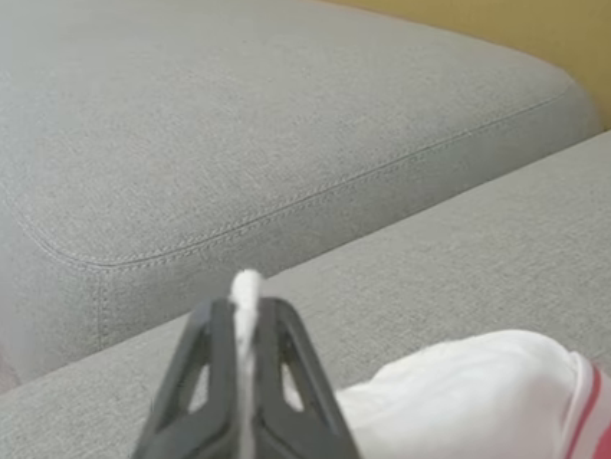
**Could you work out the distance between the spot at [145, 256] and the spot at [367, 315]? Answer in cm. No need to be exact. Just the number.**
20

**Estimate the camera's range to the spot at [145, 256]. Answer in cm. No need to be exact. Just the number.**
48

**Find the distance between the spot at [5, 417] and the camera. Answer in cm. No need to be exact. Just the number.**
30

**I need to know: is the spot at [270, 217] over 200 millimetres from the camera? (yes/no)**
yes

